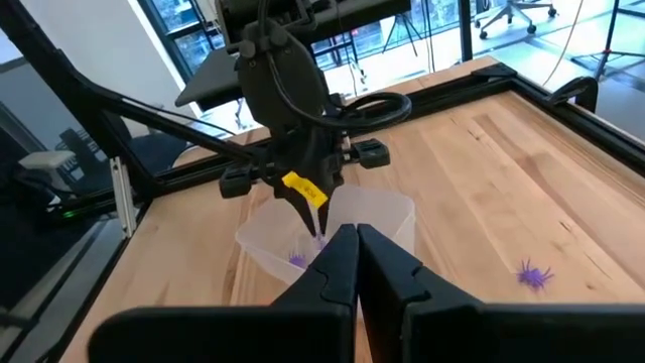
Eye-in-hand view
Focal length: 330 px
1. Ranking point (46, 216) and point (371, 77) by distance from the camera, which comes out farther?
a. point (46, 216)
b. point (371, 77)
b
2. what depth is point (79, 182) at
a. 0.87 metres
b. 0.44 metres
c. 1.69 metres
c
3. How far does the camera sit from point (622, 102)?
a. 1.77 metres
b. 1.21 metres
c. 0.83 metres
a
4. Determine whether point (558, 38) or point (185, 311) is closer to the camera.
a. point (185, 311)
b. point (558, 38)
a
